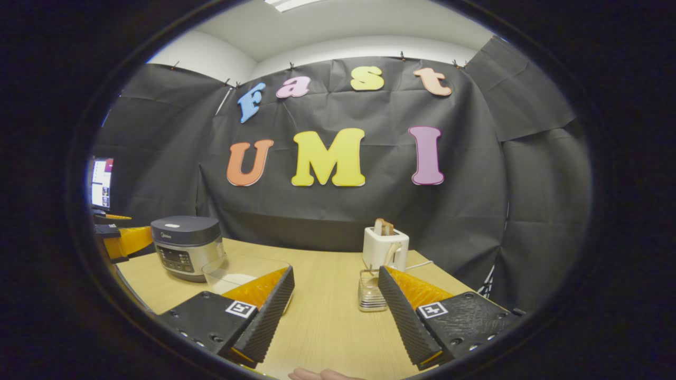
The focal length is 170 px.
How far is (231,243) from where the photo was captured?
31.91 inches

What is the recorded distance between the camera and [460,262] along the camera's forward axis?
626 mm

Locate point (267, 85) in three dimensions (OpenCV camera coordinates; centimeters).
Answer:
(-48.5, -98.8, 89.7)

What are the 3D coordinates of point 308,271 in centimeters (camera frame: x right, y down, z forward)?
(-9.2, 26.2, 57.5)

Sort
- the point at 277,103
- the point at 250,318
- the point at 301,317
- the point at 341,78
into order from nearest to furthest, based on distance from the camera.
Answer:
the point at 250,318
the point at 301,317
the point at 341,78
the point at 277,103

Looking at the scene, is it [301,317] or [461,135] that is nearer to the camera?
[301,317]

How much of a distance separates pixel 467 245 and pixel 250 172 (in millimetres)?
1182

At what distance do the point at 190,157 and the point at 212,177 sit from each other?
1.009ft

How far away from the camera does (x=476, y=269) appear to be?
58.1cm

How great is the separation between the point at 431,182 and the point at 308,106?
75.2cm

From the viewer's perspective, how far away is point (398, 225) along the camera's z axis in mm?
736

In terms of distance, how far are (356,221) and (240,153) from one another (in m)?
0.81

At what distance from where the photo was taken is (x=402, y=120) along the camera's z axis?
0.67 metres

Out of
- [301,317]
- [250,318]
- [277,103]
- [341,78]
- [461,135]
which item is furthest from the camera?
[277,103]

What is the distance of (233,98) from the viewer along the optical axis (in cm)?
93.9

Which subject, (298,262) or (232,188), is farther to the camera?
(232,188)

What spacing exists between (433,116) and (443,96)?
7.12 inches

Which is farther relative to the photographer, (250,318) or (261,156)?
(261,156)

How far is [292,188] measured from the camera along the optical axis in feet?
2.66

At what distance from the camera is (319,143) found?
0.77 m

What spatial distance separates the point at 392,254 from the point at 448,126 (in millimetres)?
685

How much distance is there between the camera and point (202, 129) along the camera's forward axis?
2.922 ft

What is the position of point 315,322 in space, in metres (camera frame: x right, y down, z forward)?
(-0.042, 0.284, 0.289)
